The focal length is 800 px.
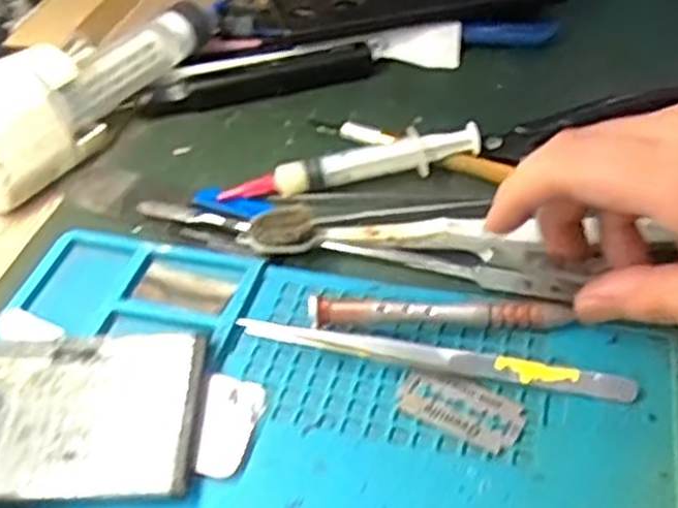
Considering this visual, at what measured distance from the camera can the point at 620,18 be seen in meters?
0.45

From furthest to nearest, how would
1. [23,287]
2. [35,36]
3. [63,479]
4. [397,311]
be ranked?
1. [35,36]
2. [23,287]
3. [397,311]
4. [63,479]

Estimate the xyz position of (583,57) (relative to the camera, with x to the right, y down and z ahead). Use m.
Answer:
(0.131, -0.106, 0.427)

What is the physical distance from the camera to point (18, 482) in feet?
0.81

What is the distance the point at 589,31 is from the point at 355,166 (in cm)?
18.0

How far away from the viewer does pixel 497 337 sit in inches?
11.23

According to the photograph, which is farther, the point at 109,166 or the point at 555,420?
the point at 109,166

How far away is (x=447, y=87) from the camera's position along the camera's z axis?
0.42m

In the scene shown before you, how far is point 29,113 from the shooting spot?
34.9 centimetres

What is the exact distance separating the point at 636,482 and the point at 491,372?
56 mm

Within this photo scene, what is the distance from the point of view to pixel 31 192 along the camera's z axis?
0.36 meters

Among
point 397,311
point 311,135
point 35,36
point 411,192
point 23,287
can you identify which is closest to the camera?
point 397,311

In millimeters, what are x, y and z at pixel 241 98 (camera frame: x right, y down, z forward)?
(-50, -80, 413)

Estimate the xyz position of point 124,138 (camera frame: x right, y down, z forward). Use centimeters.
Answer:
(-10.5, -5.6, 39.7)

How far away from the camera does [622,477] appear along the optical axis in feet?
0.80

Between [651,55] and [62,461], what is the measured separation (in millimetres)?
354

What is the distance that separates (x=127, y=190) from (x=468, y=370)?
179mm

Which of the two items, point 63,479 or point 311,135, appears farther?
point 311,135

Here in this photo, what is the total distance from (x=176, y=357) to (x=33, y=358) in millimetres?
49

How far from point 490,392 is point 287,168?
13.9 centimetres

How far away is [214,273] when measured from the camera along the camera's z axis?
321 mm

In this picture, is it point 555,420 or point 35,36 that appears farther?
point 35,36

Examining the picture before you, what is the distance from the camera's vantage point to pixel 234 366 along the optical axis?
288 millimetres
